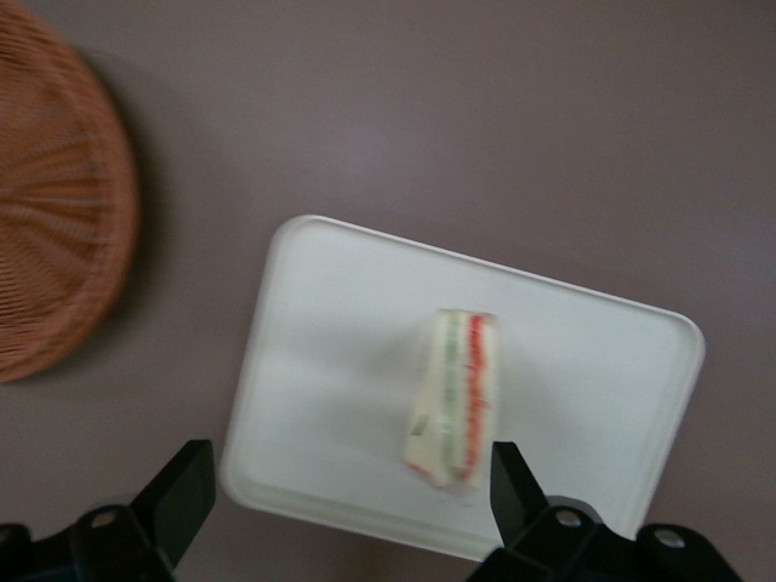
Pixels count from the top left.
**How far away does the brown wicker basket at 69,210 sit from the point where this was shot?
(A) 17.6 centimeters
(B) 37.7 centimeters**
B

